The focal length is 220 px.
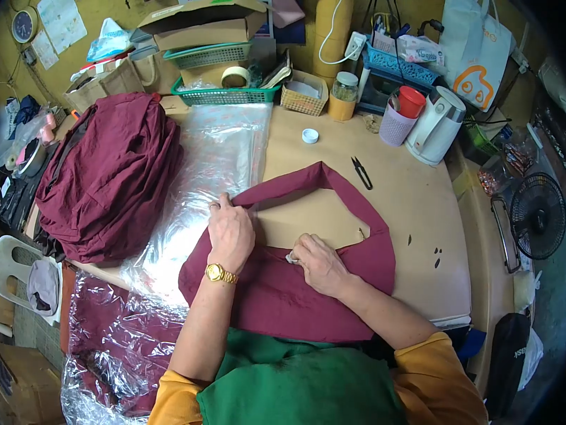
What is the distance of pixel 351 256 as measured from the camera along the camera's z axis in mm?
395

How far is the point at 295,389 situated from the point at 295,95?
617 millimetres

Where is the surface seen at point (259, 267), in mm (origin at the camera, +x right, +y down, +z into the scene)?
(-43, 102, 395)

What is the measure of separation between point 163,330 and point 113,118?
525 millimetres

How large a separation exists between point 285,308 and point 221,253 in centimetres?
14.0

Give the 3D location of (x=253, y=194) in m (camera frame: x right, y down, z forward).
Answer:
(-0.055, -0.034, 0.410)

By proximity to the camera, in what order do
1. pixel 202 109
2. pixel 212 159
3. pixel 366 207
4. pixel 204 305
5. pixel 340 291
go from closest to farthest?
pixel 204 305 → pixel 340 291 → pixel 366 207 → pixel 212 159 → pixel 202 109

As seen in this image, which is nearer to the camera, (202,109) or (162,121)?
(162,121)

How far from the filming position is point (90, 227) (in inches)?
10.66

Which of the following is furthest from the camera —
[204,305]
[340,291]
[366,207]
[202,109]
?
[202,109]

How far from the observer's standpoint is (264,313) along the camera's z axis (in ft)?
1.08

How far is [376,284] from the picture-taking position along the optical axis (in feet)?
1.17

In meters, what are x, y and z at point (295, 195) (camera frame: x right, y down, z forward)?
(0.026, -0.036, 0.464)

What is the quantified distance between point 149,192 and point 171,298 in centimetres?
21.2

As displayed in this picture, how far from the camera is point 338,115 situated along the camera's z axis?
58.8 centimetres

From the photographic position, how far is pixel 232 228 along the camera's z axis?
0.32 m

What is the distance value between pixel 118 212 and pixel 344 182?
0.43m

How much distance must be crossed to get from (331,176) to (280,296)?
24.6cm

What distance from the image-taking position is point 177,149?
18.70 inches

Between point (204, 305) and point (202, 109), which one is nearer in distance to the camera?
point (204, 305)

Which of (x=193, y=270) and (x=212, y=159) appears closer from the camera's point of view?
(x=193, y=270)

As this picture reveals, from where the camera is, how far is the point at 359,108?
611 millimetres

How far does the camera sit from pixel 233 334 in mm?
401
